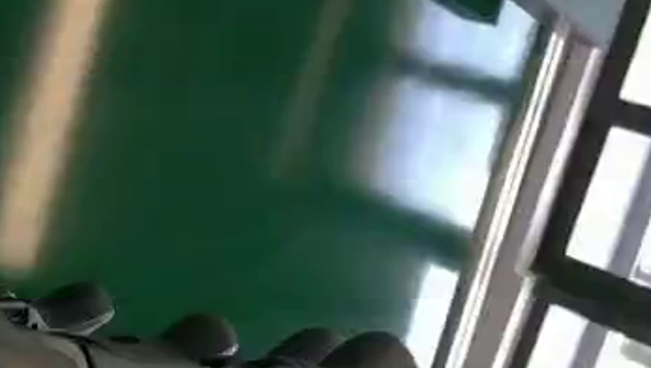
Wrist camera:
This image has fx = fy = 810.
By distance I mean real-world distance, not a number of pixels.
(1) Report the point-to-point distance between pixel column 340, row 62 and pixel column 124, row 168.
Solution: 17.2 cm
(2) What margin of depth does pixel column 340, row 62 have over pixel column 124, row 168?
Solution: 12.0 cm
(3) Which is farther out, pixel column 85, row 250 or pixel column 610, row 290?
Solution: Pixel column 610, row 290
